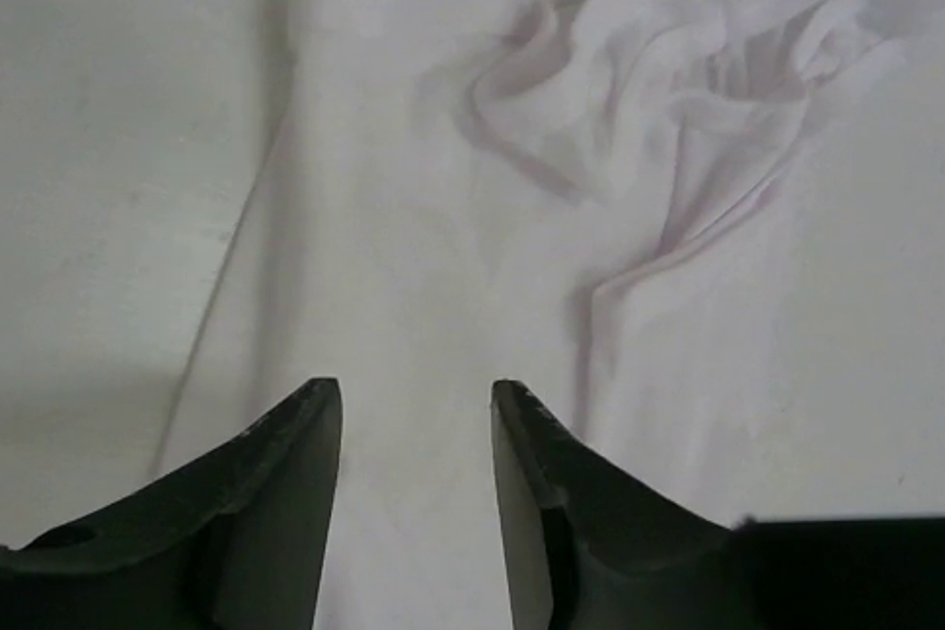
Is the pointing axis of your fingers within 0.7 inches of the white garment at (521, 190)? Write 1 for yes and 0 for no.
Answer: 0
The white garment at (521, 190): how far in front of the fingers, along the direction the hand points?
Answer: 10.0 centimeters
